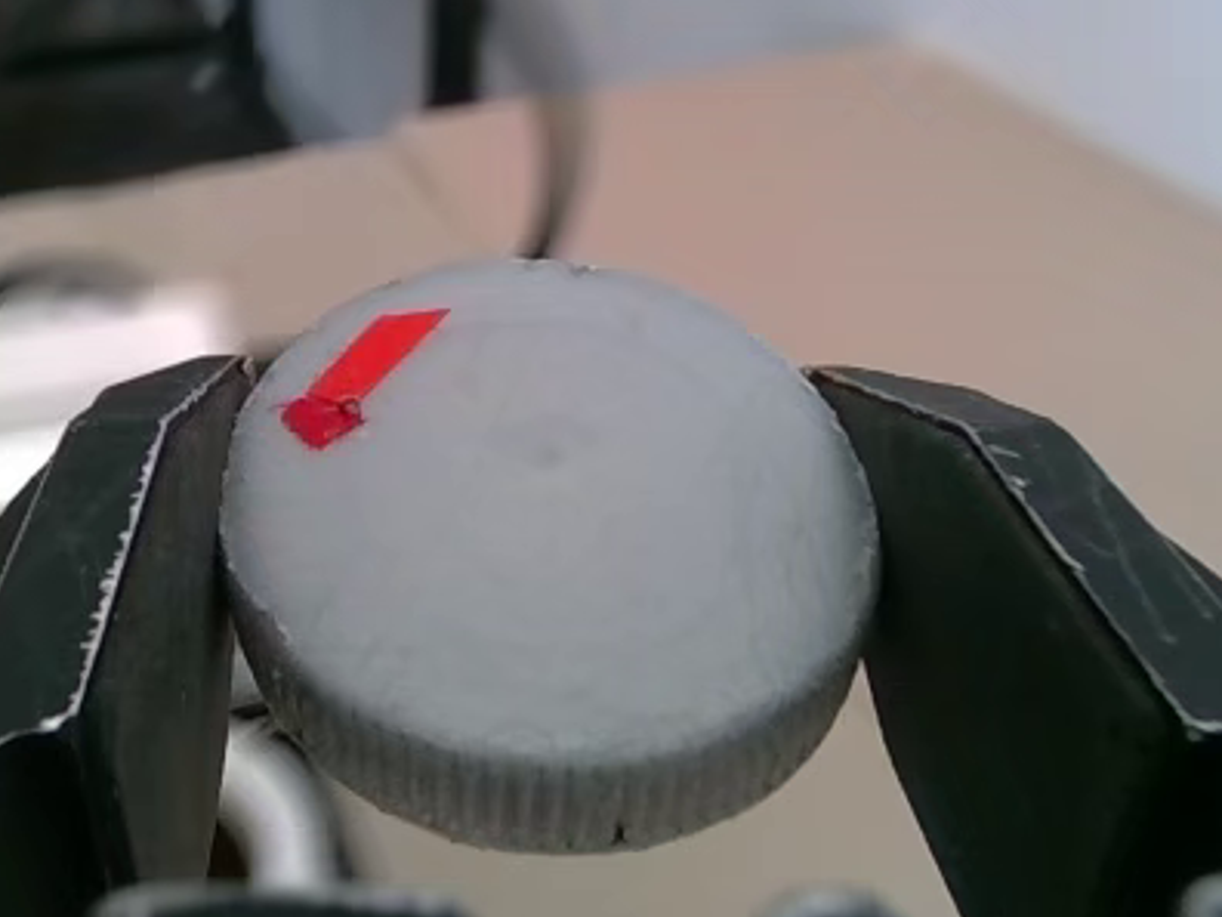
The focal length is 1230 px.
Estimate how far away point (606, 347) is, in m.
0.100
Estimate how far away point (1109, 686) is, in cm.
6.3
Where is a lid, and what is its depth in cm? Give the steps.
Position in the image: (541, 544)
Endpoints: (226, 557), (877, 557)
Apparent size = 877 - 226 = 651 px
True size ~ 4.5 cm
Distance = focal length * true size / apparent size = 1230 * 4.5 / 651 = 8.5 cm
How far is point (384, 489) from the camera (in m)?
0.088
